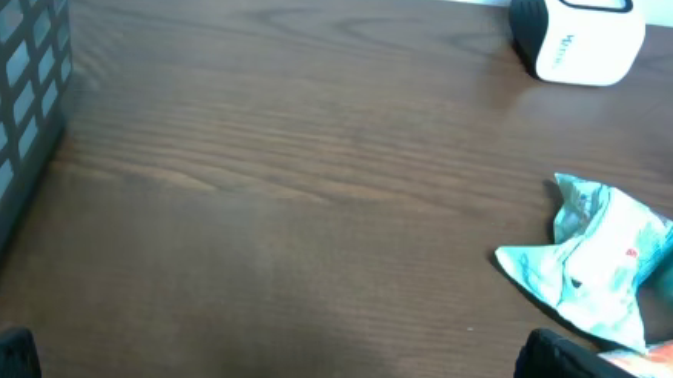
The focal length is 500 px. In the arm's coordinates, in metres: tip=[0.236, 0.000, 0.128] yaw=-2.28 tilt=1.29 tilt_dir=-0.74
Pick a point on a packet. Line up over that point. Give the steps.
Packet: at (593, 265)
Spot straight below the gripper: below the image
Offset right in the image ~ 0.185 m
Offset up in the image ~ 0.119 m
Image right, in the arm's axes = (cos(yaw), sin(yaw)) = (cos(-2.28), sin(-2.28)) = (-0.651, -0.759)
Image up, in the arm's axes = (-sin(yaw), cos(yaw)) = (0.759, -0.651)
Move = offset right * image right + offset up * image up = 0.185 * (-0.651, -0.759) + 0.119 * (0.759, -0.651) = (-0.030, -0.218) m
Target = tip + move = (0.236, 0.000) + (-0.030, -0.218) = (0.206, -0.218) m
Distance to move = sqrt((-0.030)**2 + (-0.218)**2) = 0.220 m
Lined up already (within 0.02 m)? 0.220 >= 0.02, so no
